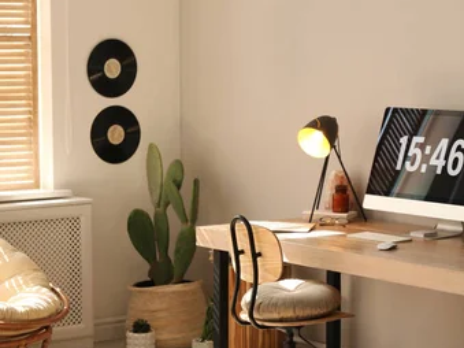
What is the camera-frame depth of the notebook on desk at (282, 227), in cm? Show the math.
Edges: (251, 224), (315, 225)
True span across the view ≈ 26.3 cm
Span in pixels = √((315 − 251)² + (225 − 224)²) = 64 px
Focal length ≈ 1270 px
Distance from the camera = focal length × true span / span in pixels = 1270 × 26.3 / 64 = 521.9 cm
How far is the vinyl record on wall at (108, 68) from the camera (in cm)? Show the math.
Edges: (112, 38), (112, 98)
True span across the view ≈ 30.7 cm
Span in pixels = 98 − 38 = 60 px
Distance from the camera = focal length × true span / span in pixels = 1270 × 30.7 / 60 = 649.8 cm
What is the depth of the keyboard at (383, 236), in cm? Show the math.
Edges: (347, 233), (411, 241)
True span across the view ≈ 24.9 cm
Span in pixels = √((411 − 347)² + (241 − 233)²) = 64 px
Distance from the camera = focal length × true span / span in pixels = 1270 × 24.9 / 64 = 494.1 cm
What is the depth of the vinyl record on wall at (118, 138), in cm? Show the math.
Edges: (115, 105), (115, 165)
True span across the view ≈ 30.6 cm
Span in pixels = 165 − 105 = 60 px
Distance from the camera = focal length × true span / span in pixels = 1270 × 30.6 / 60 = 647.7 cm
